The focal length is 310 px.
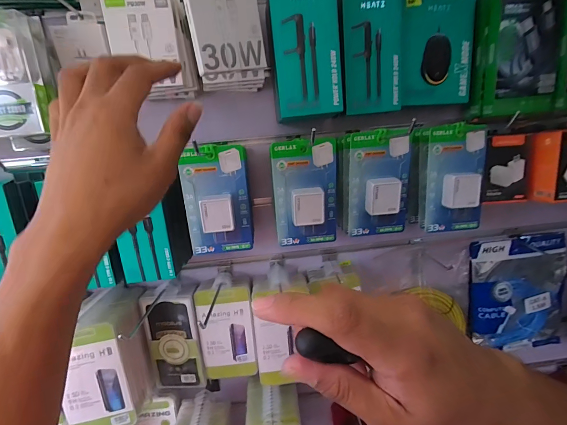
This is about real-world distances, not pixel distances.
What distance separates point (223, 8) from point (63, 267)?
31.0 cm

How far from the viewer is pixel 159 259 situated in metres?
0.436

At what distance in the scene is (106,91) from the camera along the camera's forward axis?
0.732 ft

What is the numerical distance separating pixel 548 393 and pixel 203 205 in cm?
36.2

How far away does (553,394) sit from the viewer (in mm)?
208

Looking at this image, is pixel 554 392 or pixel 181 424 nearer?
pixel 554 392

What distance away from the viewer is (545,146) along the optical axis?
1.422 feet

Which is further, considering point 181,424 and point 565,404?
point 181,424

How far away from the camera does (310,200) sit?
0.404m

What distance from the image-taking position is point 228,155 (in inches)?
15.81

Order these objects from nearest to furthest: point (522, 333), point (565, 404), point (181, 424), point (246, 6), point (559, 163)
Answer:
point (565, 404), point (246, 6), point (559, 163), point (181, 424), point (522, 333)

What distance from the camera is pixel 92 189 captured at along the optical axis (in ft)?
0.677

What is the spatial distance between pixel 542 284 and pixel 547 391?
0.486m

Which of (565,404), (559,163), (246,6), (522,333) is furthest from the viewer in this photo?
(522,333)

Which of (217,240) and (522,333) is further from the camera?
(522,333)

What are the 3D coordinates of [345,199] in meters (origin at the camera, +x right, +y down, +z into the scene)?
(0.090, -0.019, 0.452)

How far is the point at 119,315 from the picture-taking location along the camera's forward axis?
0.464 m

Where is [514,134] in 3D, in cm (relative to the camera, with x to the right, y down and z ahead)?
(33.6, -11.4, 45.5)

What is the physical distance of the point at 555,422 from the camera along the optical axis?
0.196 m

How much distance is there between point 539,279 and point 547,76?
1.216 feet

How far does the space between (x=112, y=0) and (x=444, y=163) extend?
1.501ft

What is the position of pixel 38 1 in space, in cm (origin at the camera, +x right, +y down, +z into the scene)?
(-32.6, -28.1, 41.6)

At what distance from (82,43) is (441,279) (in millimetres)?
676
